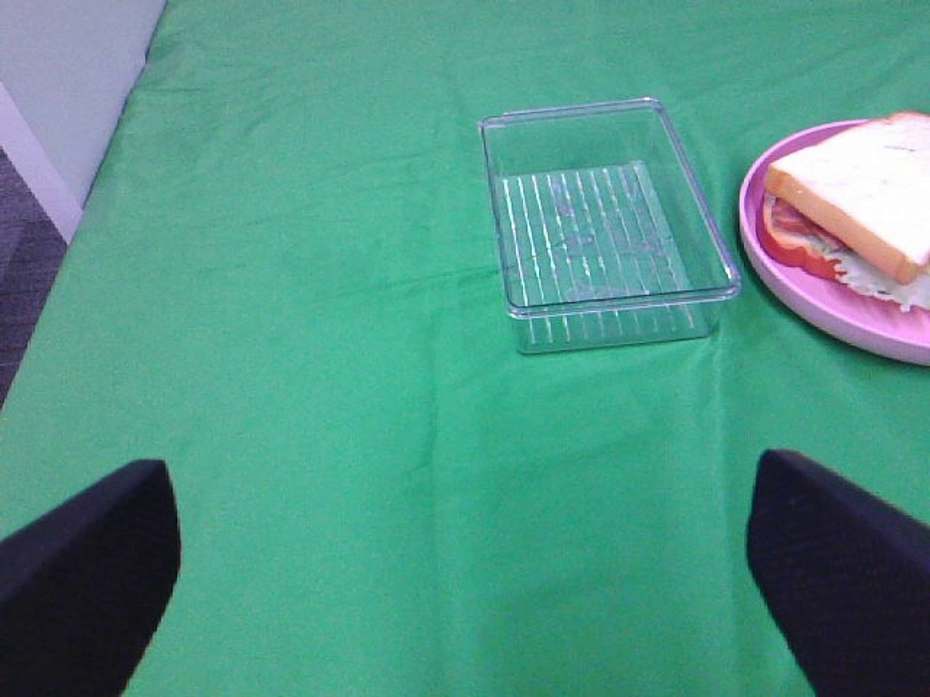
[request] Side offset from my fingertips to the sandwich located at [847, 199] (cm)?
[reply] Lining my fingers up with the sandwich located at [847, 199] takes a sideways move of 24.0 cm to the right.
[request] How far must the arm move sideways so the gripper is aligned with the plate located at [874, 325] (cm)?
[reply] For the fingers to line up with the plate located at [874, 325], the hand should shift 24.8 cm to the right.
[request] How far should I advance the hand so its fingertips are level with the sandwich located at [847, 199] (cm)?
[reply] Along where the gripper points, the separation between its tips and the sandwich located at [847, 199] is 33.2 cm.
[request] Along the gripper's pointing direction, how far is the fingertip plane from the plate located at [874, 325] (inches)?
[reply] Measured along the approach axis, the fingertips are short of the plate located at [874, 325] by 11.5 in.
